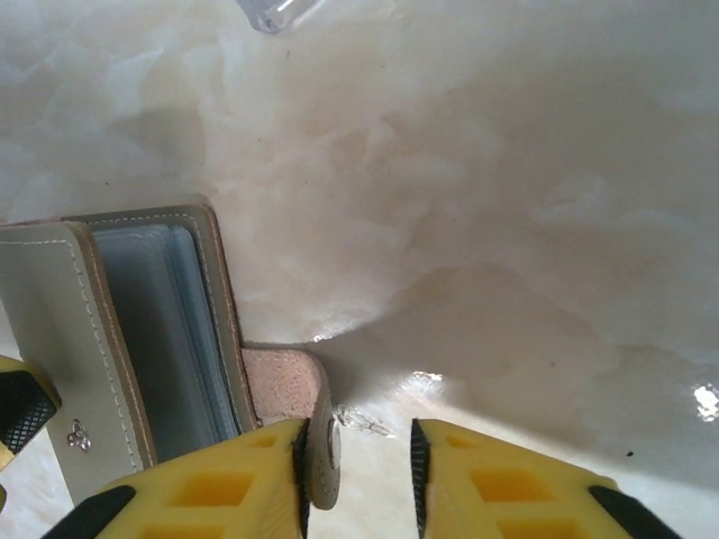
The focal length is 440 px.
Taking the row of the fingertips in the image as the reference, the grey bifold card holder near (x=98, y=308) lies above it.
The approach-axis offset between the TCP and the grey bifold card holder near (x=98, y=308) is 0.4 inches.
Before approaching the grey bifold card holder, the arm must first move 2.1 inches left and 1.1 inches up.
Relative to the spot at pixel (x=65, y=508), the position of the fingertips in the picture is higher.
